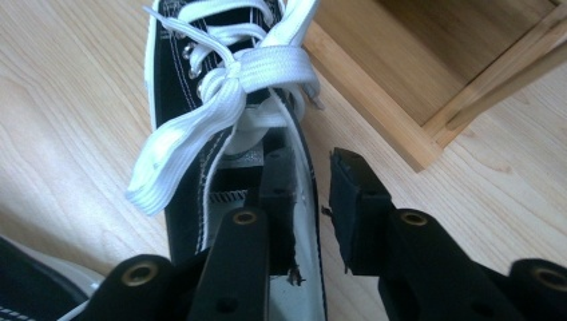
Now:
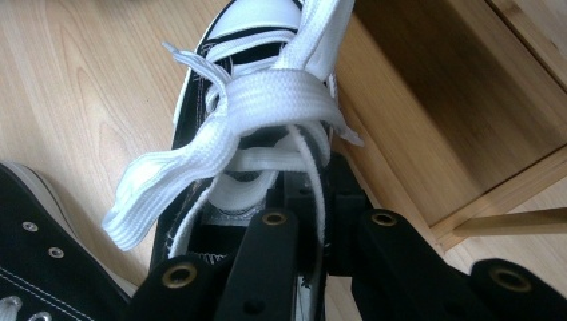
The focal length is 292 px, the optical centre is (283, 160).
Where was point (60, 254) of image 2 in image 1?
out of view
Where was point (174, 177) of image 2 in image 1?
moved
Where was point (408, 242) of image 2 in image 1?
on the gripper
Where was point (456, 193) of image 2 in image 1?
[440, 88]
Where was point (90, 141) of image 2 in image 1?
out of view
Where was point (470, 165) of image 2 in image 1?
[447, 59]
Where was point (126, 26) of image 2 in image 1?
out of view
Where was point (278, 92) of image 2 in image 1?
moved
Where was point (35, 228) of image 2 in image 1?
out of view
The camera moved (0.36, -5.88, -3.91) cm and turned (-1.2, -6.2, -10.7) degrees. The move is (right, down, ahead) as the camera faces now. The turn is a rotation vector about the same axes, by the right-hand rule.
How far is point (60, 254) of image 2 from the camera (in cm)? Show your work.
Same point in image 1: out of view, so can't triangulate
Depth by eye ≈ 17.2 cm
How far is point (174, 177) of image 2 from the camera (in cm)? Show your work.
Same point in image 1: it moved, so can't triangulate
Depth by eye ≈ 8.8 cm
